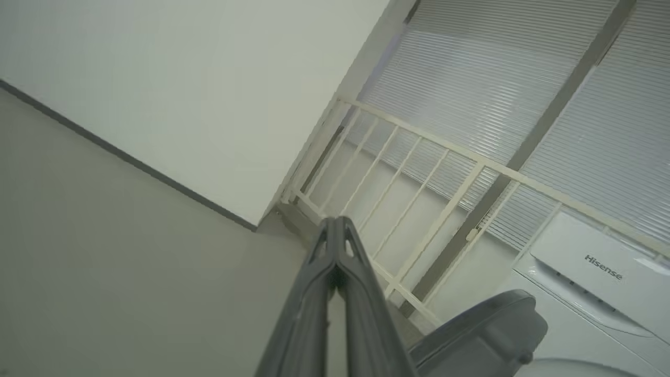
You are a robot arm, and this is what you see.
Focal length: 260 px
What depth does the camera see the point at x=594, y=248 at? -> 37.8 cm
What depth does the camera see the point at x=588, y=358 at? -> 34.8 cm
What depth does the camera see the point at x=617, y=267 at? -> 35.9 cm
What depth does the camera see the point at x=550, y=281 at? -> 39.3 cm
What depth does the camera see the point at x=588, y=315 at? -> 35.9 cm
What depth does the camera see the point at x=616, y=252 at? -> 36.6 cm
